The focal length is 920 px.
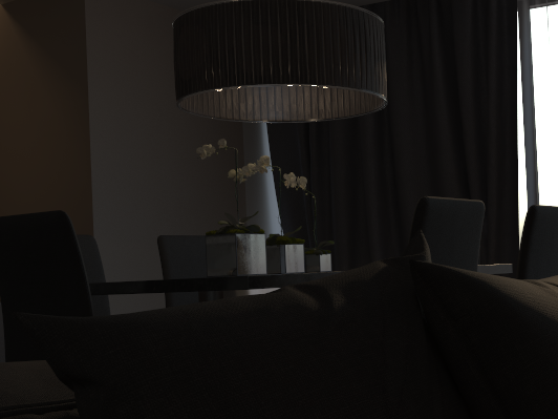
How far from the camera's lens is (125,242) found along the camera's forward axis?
5.78 metres

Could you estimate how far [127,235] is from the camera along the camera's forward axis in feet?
19.0

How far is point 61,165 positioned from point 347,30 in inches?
114

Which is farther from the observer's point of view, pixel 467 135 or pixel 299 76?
pixel 467 135

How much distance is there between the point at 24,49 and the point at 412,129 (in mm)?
2418

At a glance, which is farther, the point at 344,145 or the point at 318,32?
the point at 344,145

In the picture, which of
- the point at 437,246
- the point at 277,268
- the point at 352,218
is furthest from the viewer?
the point at 352,218

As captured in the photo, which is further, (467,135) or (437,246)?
(467,135)

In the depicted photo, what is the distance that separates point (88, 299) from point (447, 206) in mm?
1040

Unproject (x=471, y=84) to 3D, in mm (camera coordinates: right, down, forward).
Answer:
(1231, -816, 5908)

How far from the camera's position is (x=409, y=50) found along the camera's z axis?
6232 mm

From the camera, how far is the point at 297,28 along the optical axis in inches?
130

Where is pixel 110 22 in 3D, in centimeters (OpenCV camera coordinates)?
(-96, -110, 584)

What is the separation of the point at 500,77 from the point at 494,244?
108 cm

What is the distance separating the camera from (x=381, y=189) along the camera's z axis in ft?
20.6

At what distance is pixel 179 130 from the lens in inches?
245

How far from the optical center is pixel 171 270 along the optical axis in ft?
14.3

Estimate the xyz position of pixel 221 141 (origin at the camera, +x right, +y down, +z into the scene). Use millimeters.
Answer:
(-200, -247, 3492)

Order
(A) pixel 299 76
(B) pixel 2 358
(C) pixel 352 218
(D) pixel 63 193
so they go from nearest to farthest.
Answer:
(A) pixel 299 76, (B) pixel 2 358, (D) pixel 63 193, (C) pixel 352 218

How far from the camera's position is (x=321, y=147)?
6.62m

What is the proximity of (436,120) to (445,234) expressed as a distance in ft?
11.3

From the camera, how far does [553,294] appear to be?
103cm

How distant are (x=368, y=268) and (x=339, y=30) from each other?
8.05 ft
